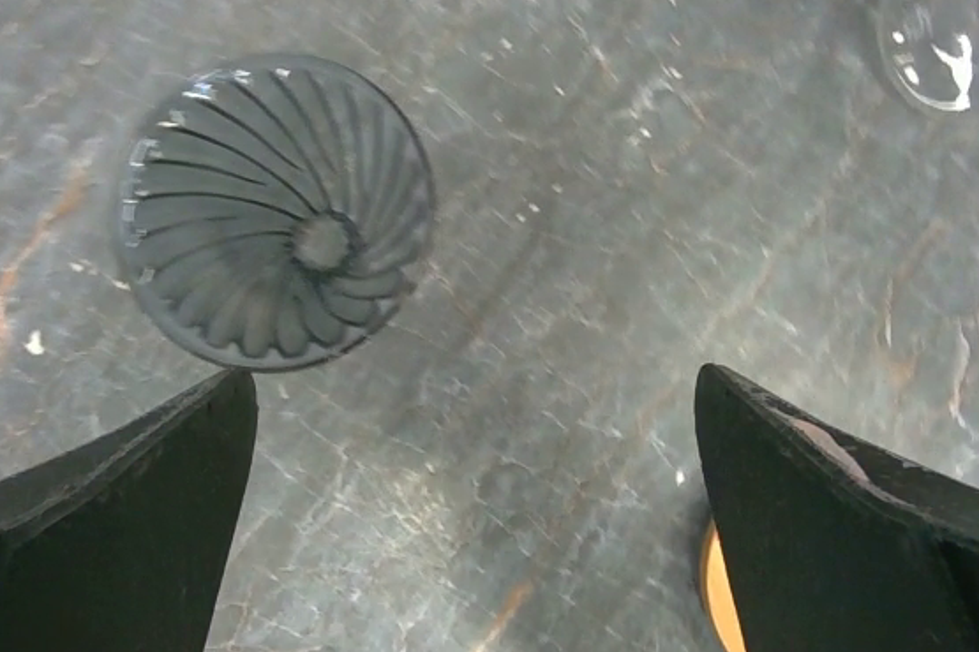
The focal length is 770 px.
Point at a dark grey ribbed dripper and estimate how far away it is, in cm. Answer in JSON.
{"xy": [277, 212], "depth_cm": 31.7}
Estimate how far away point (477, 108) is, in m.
0.35
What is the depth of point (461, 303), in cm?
33.6
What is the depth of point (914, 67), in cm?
34.5
